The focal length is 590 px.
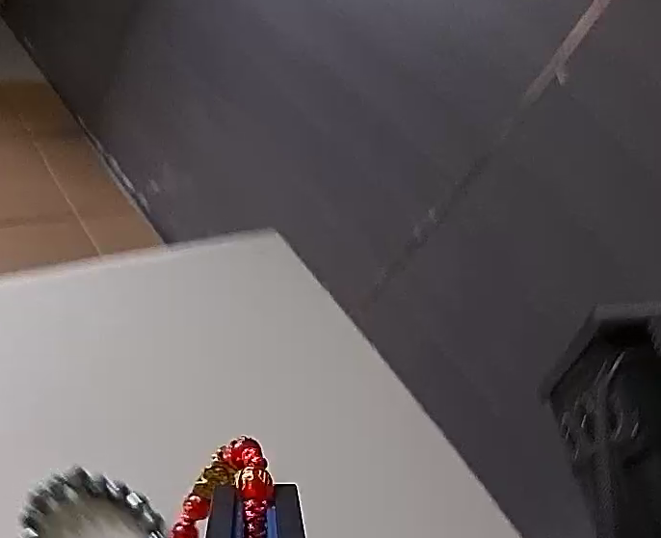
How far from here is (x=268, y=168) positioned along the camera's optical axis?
0.90 meters

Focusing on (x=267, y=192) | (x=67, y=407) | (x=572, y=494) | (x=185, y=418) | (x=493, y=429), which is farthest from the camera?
(x=267, y=192)

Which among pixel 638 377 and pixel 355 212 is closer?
pixel 638 377

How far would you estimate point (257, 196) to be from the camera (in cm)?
91.5

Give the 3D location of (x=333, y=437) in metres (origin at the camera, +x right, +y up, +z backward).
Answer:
(0.003, -0.092, -0.318)

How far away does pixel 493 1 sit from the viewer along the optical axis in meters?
0.65

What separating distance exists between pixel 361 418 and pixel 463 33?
53.0 centimetres

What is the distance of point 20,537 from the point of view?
187mm

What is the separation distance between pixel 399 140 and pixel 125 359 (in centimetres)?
55.5

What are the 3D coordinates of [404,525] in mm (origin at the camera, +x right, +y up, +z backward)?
(43, -136, -297)

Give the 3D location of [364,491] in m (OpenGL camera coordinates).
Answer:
(0.020, -0.117, -0.301)

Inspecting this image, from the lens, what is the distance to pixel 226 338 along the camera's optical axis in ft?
1.08

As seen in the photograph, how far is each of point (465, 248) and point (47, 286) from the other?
537 mm

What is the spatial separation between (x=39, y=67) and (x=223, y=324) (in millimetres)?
1281

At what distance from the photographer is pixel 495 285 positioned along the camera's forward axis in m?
0.70

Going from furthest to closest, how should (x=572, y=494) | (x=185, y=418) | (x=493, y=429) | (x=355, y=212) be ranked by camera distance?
(x=355, y=212) → (x=493, y=429) → (x=572, y=494) → (x=185, y=418)

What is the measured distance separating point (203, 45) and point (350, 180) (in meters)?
0.37

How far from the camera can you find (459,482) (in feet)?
1.12

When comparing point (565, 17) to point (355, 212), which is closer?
point (565, 17)

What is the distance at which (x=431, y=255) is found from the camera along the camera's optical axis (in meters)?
0.75

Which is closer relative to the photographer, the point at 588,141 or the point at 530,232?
the point at 588,141

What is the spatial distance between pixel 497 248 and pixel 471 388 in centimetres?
18.0

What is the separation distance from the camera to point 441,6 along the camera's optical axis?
0.69 m
